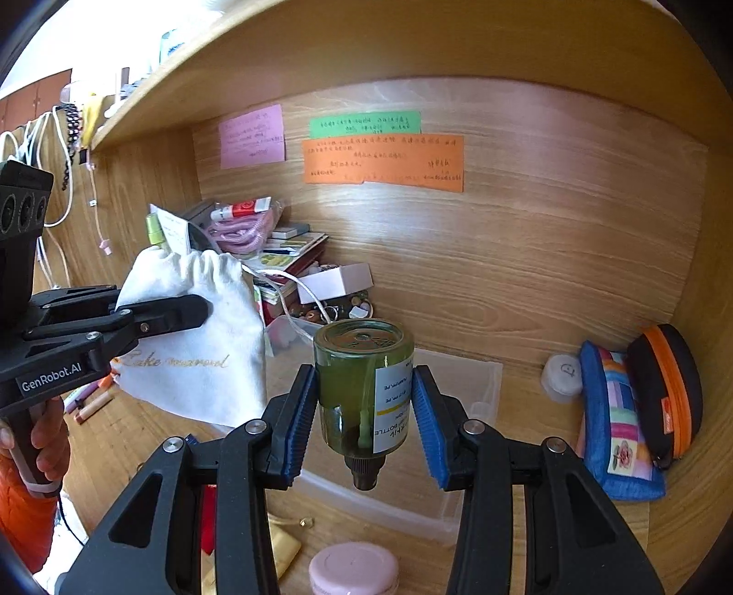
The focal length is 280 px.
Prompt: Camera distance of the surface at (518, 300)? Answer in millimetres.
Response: I'd say 306 mm.

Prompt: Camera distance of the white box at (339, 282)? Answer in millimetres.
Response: I'd say 325 mm.

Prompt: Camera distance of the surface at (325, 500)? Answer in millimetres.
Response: I'd say 207 mm.

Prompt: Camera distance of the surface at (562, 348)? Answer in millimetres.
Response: I'd say 301 mm.

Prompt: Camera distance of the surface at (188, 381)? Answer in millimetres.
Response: I'd say 139 mm.

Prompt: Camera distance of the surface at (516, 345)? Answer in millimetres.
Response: I'd say 334 mm.

